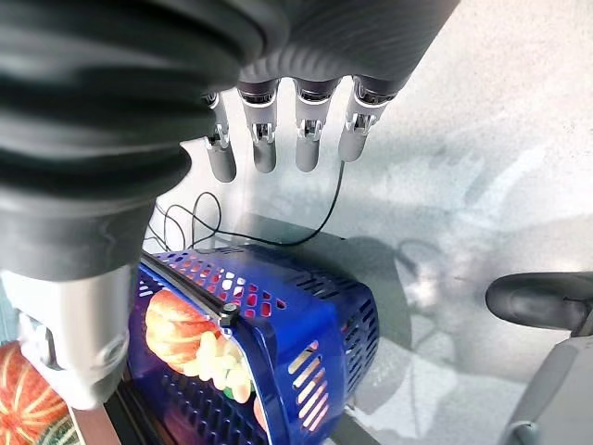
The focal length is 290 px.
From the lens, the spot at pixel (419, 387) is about 56.7 cm away.
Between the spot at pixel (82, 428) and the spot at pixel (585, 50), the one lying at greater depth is the spot at pixel (82, 428).
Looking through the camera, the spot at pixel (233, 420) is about 49.2 cm away.
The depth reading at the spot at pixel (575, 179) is 39.3 cm.
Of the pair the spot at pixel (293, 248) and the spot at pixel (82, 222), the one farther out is the spot at pixel (293, 248).
